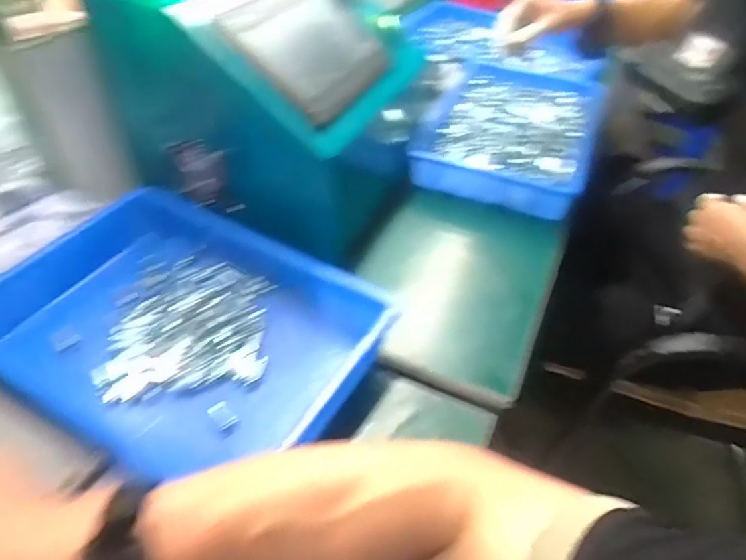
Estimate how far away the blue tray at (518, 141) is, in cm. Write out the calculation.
Endpoints: (413, 135), (587, 178)
Real size ≈ 30.1 cm
Size in pixels = √((587 - 413)² + (178 - 135)²) = 179 px
Focal length ≈ 530 px
Depth = focal length · real size / size in pixels = 530 · 30.1 / 179 = 89.1 cm
